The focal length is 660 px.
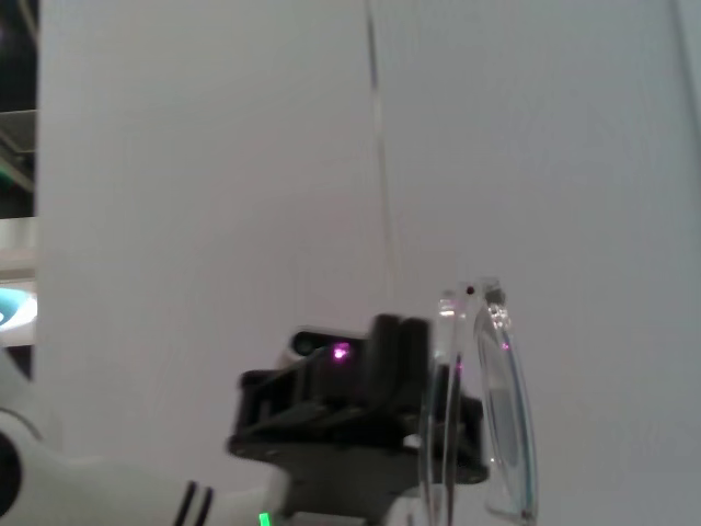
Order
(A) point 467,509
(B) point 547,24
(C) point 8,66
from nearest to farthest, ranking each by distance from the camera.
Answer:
1. (A) point 467,509
2. (B) point 547,24
3. (C) point 8,66

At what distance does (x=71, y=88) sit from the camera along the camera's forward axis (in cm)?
76.8

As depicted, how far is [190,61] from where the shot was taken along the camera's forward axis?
782 millimetres

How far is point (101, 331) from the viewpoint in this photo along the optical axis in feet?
2.34

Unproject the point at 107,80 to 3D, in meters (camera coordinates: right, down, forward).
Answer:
(-0.288, -0.212, 0.772)

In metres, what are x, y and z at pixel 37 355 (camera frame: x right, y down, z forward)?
(-0.337, 0.096, 0.704)

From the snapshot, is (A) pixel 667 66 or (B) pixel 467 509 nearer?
(B) pixel 467 509

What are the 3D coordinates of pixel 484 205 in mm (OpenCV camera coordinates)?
(147, -69, 770)

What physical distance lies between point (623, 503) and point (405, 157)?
0.45 m

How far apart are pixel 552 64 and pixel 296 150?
0.33m

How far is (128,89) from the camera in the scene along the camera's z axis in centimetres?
77.2

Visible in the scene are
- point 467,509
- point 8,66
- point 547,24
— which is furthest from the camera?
point 8,66

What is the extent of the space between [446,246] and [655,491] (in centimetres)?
34.5

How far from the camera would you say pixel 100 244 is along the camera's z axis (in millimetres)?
734

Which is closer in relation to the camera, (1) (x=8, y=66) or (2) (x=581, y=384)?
(2) (x=581, y=384)

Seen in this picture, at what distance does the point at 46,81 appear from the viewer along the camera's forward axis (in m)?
0.77

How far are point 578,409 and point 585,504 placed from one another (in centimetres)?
9.8

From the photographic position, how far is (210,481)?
68.9 cm

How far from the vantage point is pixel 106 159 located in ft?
2.47

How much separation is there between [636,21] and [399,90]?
0.31m

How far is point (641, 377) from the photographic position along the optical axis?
74.2cm

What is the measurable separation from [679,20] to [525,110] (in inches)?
9.31

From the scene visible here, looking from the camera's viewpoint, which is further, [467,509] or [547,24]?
[547,24]
